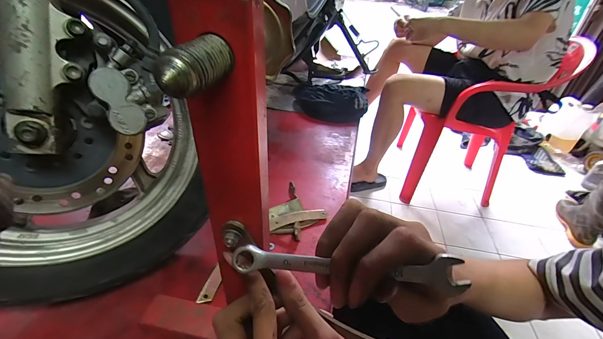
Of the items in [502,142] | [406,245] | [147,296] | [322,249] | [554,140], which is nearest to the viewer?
[406,245]

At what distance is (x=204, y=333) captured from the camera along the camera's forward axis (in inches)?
13.19

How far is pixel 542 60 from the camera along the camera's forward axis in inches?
42.29

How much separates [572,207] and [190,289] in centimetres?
165.1

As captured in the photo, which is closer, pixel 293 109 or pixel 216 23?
pixel 216 23

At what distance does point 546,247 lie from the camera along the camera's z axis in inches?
47.25

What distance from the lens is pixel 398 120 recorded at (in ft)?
3.872

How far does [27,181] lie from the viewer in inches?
11.76

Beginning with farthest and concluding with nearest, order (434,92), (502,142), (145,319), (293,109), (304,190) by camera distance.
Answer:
(502,142)
(434,92)
(293,109)
(304,190)
(145,319)

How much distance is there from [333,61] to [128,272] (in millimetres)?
1292

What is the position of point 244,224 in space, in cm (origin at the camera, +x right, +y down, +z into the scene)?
(-3.9, 3.8, 19.9)

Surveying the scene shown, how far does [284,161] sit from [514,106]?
987 millimetres

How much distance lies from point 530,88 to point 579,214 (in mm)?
650

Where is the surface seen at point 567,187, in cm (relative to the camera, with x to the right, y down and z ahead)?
(153.4, 10.6, 164.5)

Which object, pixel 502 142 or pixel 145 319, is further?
pixel 502 142

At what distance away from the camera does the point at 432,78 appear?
1.079 m

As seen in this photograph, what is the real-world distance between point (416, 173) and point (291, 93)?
0.667m

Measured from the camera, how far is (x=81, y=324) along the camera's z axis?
1.209 ft

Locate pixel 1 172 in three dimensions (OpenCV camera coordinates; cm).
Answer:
(-30.1, 0.3, 28.7)

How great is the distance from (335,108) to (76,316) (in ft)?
2.508

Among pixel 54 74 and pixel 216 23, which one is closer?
pixel 216 23

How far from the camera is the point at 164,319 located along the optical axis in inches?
13.79

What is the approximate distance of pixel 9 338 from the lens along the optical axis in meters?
0.355
